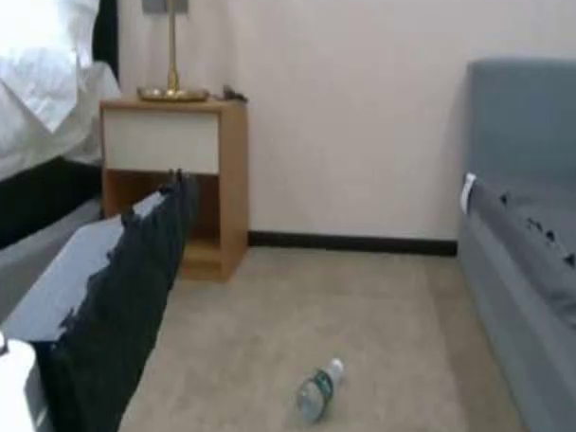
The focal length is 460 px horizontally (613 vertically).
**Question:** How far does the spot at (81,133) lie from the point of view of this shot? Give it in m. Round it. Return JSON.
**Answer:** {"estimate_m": 1.4}

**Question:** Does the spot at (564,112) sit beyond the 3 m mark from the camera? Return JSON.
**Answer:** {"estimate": false}

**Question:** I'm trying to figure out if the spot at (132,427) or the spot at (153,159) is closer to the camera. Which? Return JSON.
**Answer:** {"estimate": "spot at (132,427)"}

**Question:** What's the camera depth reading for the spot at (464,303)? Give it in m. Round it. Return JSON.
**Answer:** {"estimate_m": 1.4}

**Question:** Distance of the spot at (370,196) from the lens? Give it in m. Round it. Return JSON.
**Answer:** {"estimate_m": 1.8}

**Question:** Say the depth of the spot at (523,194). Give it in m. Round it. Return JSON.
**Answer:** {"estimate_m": 1.1}

